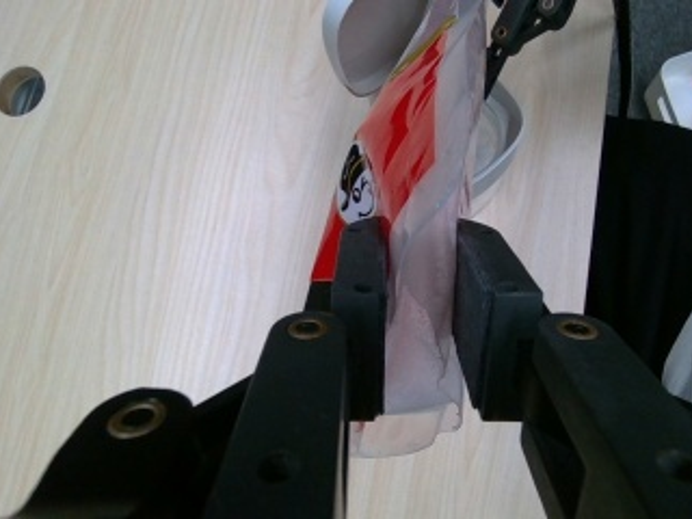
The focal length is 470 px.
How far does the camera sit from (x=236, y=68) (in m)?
0.419

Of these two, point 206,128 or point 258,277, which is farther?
point 206,128

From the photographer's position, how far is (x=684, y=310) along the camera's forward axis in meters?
0.383

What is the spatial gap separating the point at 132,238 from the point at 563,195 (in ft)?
1.149

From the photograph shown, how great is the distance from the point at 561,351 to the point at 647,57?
1203mm

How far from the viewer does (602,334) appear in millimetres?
72

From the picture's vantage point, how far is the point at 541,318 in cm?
7.9

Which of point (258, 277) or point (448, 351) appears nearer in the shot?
point (448, 351)

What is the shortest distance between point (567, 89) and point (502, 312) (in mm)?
356

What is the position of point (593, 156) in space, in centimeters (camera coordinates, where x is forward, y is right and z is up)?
(35.3, 19.5, 8.1)

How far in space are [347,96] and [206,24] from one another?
0.150 meters

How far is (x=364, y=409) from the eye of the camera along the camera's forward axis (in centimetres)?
8.9

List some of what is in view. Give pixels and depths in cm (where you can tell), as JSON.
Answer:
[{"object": "pouch", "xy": [411, 163]}, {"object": "white container", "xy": [383, 42], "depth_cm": 26.6}]

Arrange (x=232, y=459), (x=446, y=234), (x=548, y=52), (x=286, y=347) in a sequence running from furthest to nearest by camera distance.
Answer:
(x=548, y=52)
(x=446, y=234)
(x=286, y=347)
(x=232, y=459)

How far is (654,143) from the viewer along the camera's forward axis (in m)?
0.431

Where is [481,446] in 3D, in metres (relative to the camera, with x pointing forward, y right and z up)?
(0.330, 0.098, -0.135)

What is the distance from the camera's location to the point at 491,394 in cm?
8.7

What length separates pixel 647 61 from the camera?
3.206ft
